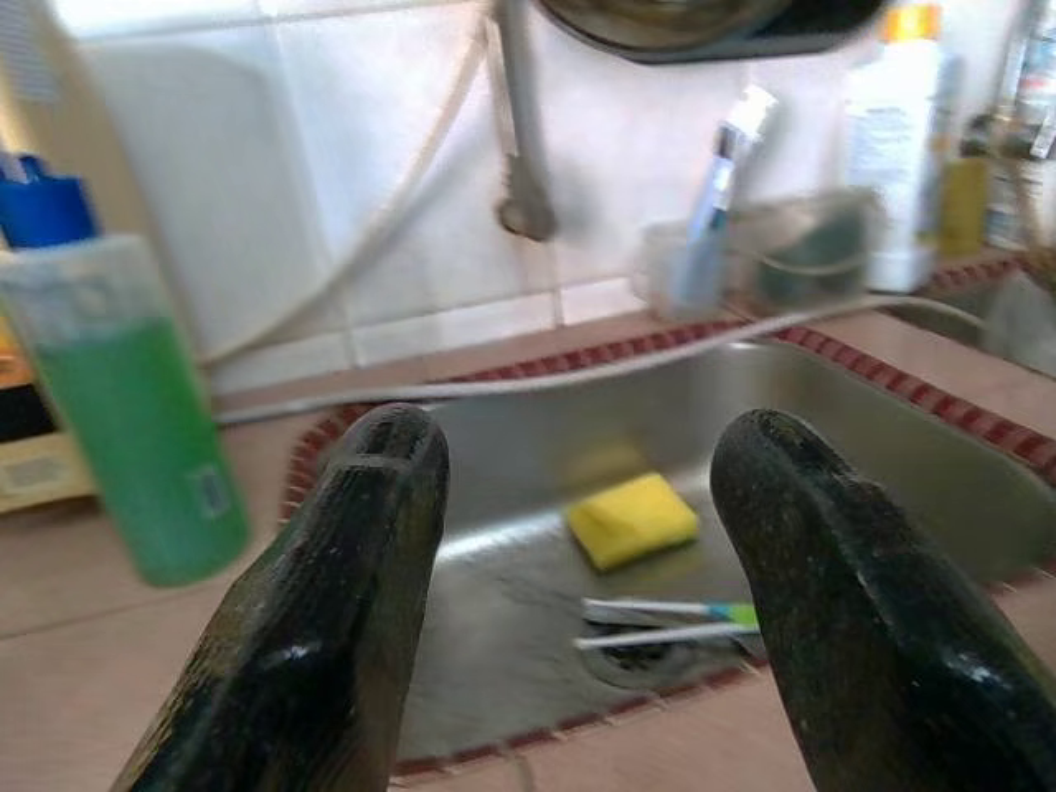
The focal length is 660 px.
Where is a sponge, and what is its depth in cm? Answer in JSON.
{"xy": [629, 520], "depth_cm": 54.9}
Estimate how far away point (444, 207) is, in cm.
55.0
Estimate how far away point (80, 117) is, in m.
0.37
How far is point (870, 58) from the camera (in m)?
0.55
